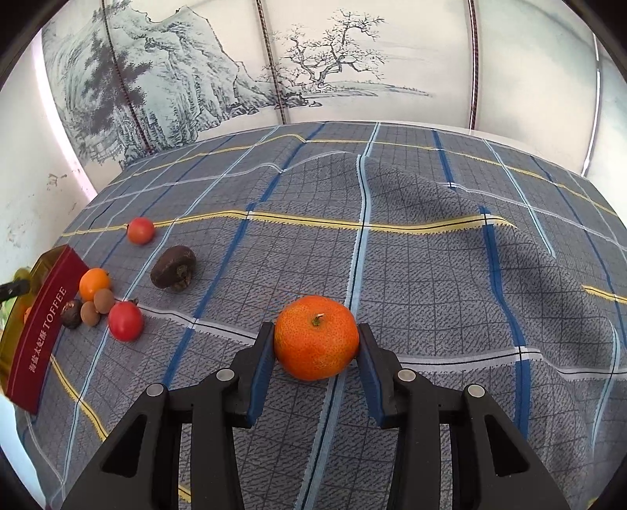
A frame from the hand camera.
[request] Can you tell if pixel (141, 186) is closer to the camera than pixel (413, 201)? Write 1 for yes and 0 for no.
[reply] 0
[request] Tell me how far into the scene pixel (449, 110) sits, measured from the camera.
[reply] Depth: 42.8 cm.
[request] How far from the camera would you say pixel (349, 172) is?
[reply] That's 22.9 cm.
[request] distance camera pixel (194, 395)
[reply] It's 7.0 cm away.
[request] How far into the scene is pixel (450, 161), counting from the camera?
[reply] Somewhere near 25.9 cm.
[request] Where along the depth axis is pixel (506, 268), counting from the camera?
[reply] It's roughly 12.8 cm from the lens.
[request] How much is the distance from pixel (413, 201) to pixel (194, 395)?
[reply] 19.7 cm
